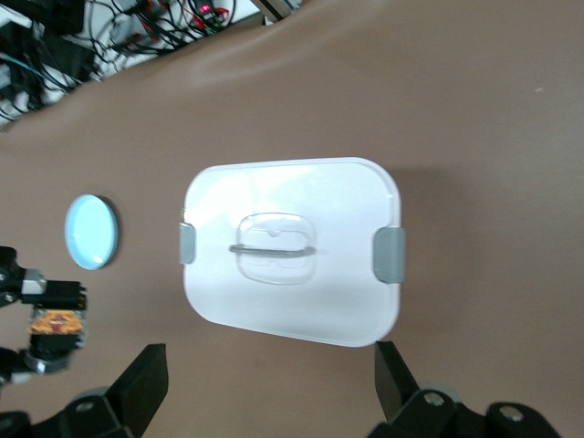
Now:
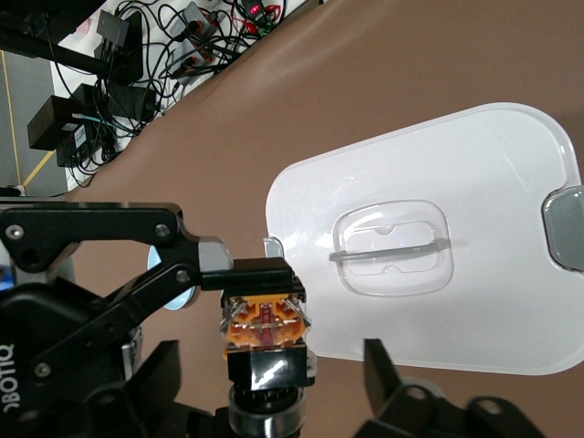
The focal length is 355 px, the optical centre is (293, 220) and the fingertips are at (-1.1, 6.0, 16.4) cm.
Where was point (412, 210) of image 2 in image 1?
[295, 222]
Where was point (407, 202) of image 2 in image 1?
[292, 215]
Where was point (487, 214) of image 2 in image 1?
[341, 235]
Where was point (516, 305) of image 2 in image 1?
[347, 300]
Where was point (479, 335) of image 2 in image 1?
[323, 317]
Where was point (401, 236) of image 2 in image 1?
[284, 240]
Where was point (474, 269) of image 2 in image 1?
[327, 272]
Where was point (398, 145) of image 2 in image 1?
[292, 172]
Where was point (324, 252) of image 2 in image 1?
[227, 242]
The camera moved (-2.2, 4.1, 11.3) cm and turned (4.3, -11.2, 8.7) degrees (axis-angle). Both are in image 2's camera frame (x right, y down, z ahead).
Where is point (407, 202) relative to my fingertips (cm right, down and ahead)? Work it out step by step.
Same point in image 1: (292, 215)
Lens distortion: small
Without the rotation = (292, 215) rotated by (-4.3, 11.2, -8.7) degrees = (363, 237)
Disparity in x = 363 - 407 = -44 px
Pixels from centre = 363 - 293 = 70 px
Depth = (focal length * move right - pixels from centre * move ahead) / disparity = (355 * (-2.2) - 70 * 11.3) / (-44) = (-781 - 791) / (-44) = -1572 / (-44) = 35.7 cm
Right of the camera = (x - centre x) * depth / focal length = (407 - 293) * 35.7 / 355 = 11.5 cm
Down from the camera = (y - centre y) * depth / focal length = (202 - 220) * 35.7 / 355 = -1.8 cm
Offset = (right, down, depth) - fingertips = (11.5, -1.8, 35.7) - (-1.1, 6.0, 16.4) = (12.6, -7.8, 19.3) cm
Between the fingers? no
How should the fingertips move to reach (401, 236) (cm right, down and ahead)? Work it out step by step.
Same point in image 1: (284, 240)
Lens distortion: small
Without the rotation = (284, 240) rotated by (-4.3, 11.2, -8.7) degrees = (359, 263)
Disparity in x = 359 - 401 = -42 px
Pixels from centre = 359 - 293 = 66 px
Depth = (focal length * move right - pixels from centre * move ahead) / disparity = (355 * (-2.2) - 66 * 11.3) / (-42) = (-781 - 745.8) / (-42) = -1526.8 / (-42) = 36.4 cm
Right of the camera = (x - centre x) * depth / focal length = (401 - 293) * 36.4 / 355 = 11.1 cm
Down from the camera = (y - centre y) * depth / focal length = (236 - 220) * 36.4 / 355 = 1.6 cm
Offset = (right, down, depth) - fingertips = (11.1, 1.6, 36.4) - (-1.1, 6.0, 16.4) = (12.2, -4.4, 20.0) cm
Between the fingers? no
